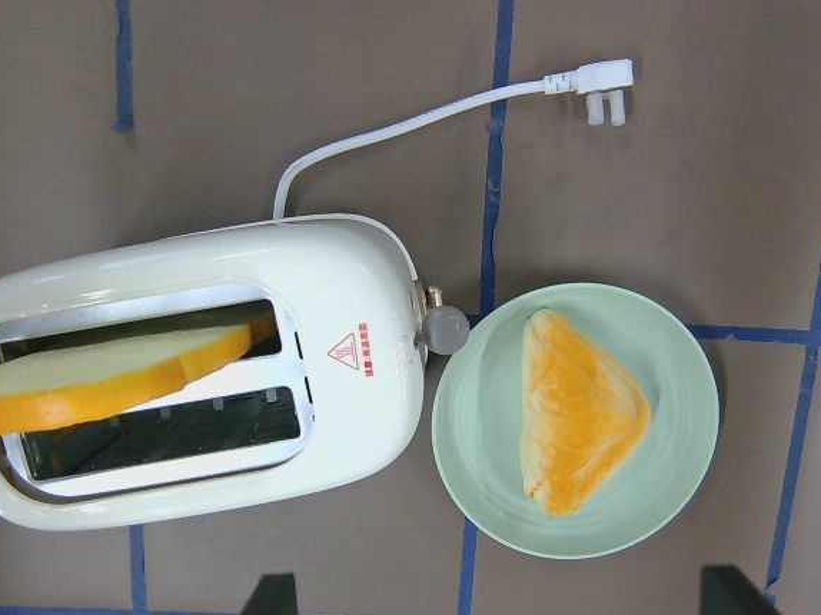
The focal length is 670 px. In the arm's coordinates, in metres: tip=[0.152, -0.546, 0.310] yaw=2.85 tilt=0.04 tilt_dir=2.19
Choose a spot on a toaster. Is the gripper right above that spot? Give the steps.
Toaster: at (306, 415)
Where the gripper would land: (449, 369)
Offset right in the picture: about -0.072 m
Offset up in the picture: about 0.004 m
Picture right, in the arm's axes = (cos(yaw), sin(yaw)) = (cos(2.85), sin(2.85)) = (-0.958, 0.287)
Picture up, in the arm's axes = (-sin(yaw), cos(yaw)) = (-0.287, -0.958)
Move = offset right * picture right + offset up * picture up = -0.072 * (-0.958, 0.287) + 0.004 * (-0.287, -0.958) = (0.068, -0.024) m
New position = tip + move = (0.152, -0.546) + (0.068, -0.024) = (0.220, -0.570) m
Length of the move = sqrt(0.068^2 + (-0.024)^2) = 0.072 m
Lined up (within 0.02 m)? 0.072 >= 0.02, so no
